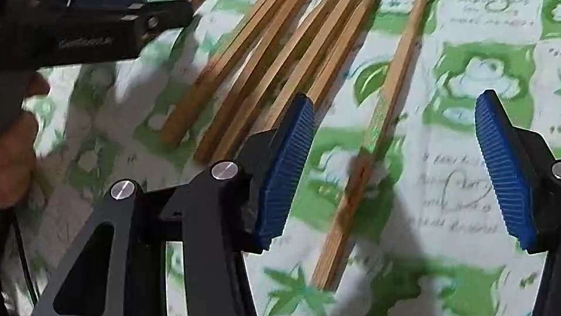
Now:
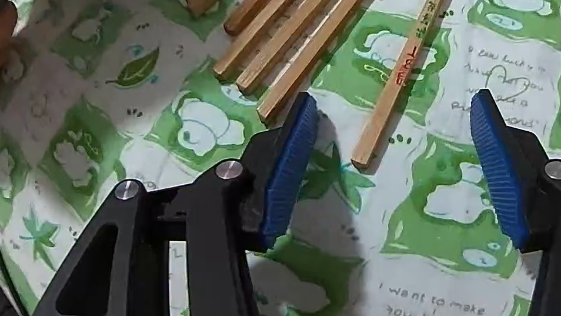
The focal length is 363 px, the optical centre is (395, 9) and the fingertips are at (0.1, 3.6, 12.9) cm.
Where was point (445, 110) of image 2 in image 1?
[400, 229]
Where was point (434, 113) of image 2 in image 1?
[389, 232]
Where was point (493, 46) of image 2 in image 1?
[451, 148]
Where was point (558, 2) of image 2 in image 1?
[528, 76]
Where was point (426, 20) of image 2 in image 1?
[377, 129]
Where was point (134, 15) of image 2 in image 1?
[124, 147]
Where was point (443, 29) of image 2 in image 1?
[397, 137]
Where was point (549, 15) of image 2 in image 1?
[517, 95]
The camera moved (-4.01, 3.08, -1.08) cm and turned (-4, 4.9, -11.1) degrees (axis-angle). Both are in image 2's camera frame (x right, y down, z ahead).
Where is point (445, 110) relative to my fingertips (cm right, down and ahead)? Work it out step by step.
Match in image 1: (400, 229)
Lens distortion: large, but it mostly cancels out here
With the camera's turn undone = (400, 229) rotated by (4, -4.9, 11.1) degrees = (331, 191)
Parallax in x = 331 - 445 = -114 px
Pixels from centre = 331 - 395 = -64 px
Depth = (focal length * move right - pixels from centre * move ahead) / parallax = (363 * (-4.01) - (-64) * (-1.08)) / (-114) = (-1455.63 - 69.12) / (-114) = -1524.75 / (-114) = 13.4 cm
Right of the camera = (x - centre x) * depth / focal length = (445 - 395) * 13.4 / 363 = 1.8 cm
Down from the camera = (y - centre y) * depth / focal length = (110 - 9) * 13.4 / 363 = 3.7 cm
From the fingertips = (right, down, depth) - fingertips = (1.8, 3.7, 13.4) - (0.1, 3.6, 12.9) = (1.7, 0.1, 0.5) cm
Would the fingertips close on that exact spot? yes
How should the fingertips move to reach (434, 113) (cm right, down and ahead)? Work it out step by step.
Match in image 1: (389, 232)
Lens distortion: large, but it mostly cancels out here
With the camera's turn undone = (389, 232) rotated by (4, -4.9, 11.1) degrees = (320, 193)
Parallax in x = 320 - 434 = -114 px
Pixels from centre = 320 - 395 = -75 px
Depth = (focal length * move right - pixels from centre * move ahead) / parallax = (363 * (-4.01) - (-75) * (-1.08)) / (-114) = (-1455.63 - 81) / (-114) = -1536.63 / (-114) = 13.5 cm
Right of the camera = (x - centre x) * depth / focal length = (434 - 395) * 13.5 / 363 = 1.5 cm
Down from the camera = (y - centre y) * depth / focal length = (113 - 9) * 13.5 / 363 = 3.9 cm
From the fingertips = (right, down, depth) - fingertips = (1.5, 3.9, 13.5) - (0.1, 3.6, 12.9) = (1.4, 0.3, 0.6) cm
Would the fingertips close on that exact spot? yes
